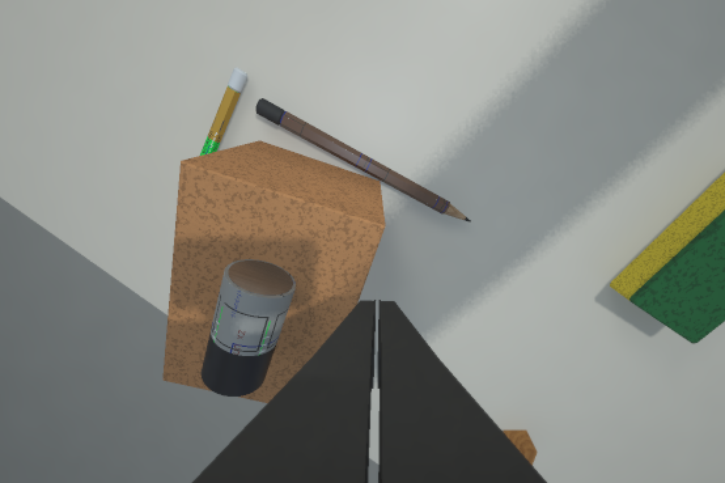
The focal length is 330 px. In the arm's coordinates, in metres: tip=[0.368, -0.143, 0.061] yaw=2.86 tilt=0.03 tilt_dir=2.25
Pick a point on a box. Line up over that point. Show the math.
Box: at (276, 229)
Going straight down, the gripper lands at: (374, 214)
Offset right in the image ~ -0.039 m
Offset up in the image ~ 0.021 m (measured parallel to the ground, though from here the point appears below the landing spot)
Image right, in the arm's axes = (cos(yaw), sin(yaw)) = (cos(2.86), sin(2.86)) = (-0.961, 0.278)
Image up, in the arm's axes = (-sin(yaw), cos(yaw)) = (-0.278, -0.961)
Move = offset right * image right + offset up * image up = -0.039 * (-0.961, 0.278) + 0.021 * (-0.278, -0.961) = (0.032, -0.031) m
Goal = tip + move = (0.368, -0.143) + (0.032, -0.031) = (0.400, -0.174) m
Length of the move = sqrt(0.032**2 + (-0.031)**2) = 0.045 m
Lined up before the move (within 0.02 m)? 0.045 >= 0.02, so no
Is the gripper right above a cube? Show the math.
Cube: at (522, 443)
Going straight down, the gripper lands at: (374, 214)
Offset right in the image ~ 0.140 m
Offset up in the image ~ -0.211 m
Image right, in the arm's axes = (cos(yaw), sin(yaw)) = (cos(2.86), sin(2.86)) = (-0.961, 0.278)
Image up, in the arm's axes = (-sin(yaw), cos(yaw)) = (-0.278, -0.961)
Move = offset right * image right + offset up * image up = 0.140 * (-0.961, 0.278) + (-0.211) * (-0.278, -0.961) = (-0.076, 0.242) m
Goal = tip + move = (0.368, -0.143) + (-0.076, 0.242) = (0.292, 0.099) m
Length of the move = sqrt((-0.076)**2 + 0.242**2) = 0.254 m
Lined up (within 0.02 m)? 0.254 >= 0.02, so no
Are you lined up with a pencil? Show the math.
Pencil: at (355, 157)
Going straight down, the gripper lands at: (374, 214)
Offset right in the image ~ -0.013 m
Offset up in the image ~ 0.038 m
Image right, in the arm's axes = (cos(yaw), sin(yaw)) = (cos(2.86), sin(2.86)) = (-0.961, 0.278)
Image up, in the arm's axes = (-sin(yaw), cos(yaw)) = (-0.278, -0.961)
Move = offset right * image right + offset up * image up = -0.013 * (-0.961, 0.278) + 0.038 * (-0.278, -0.961) = (0.002, -0.040) m
Goal = tip + move = (0.368, -0.143) + (0.002, -0.040) = (0.370, -0.183) m
Length of the move = sqrt(0.002**2 + (-0.040)**2) = 0.040 m
Lined up (within 0.02 m)? 0.040 >= 0.02, so no
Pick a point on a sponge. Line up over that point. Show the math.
Sponge: at (717, 251)
Going straight down, the gripper lands at: (374, 214)
Offset right in the image ~ 0.218 m
Offset up in the image ~ -0.013 m
Image right, in the arm's axes = (cos(yaw), sin(yaw)) = (cos(2.86), sin(2.86)) = (-0.961, 0.278)
Image up, in the arm's axes = (-sin(yaw), cos(yaw)) = (-0.278, -0.961)
Move = offset right * image right + offset up * image up = 0.218 * (-0.961, 0.278) + (-0.013) * (-0.278, -0.961) = (-0.206, 0.073) m
Goal = tip + move = (0.368, -0.143) + (-0.206, 0.073) = (0.162, -0.070) m
Length of the move = sqrt((-0.206)**2 + 0.073**2) = 0.219 m
Lined up before the move (within 0.02 m)? 0.219 >= 0.02, so no
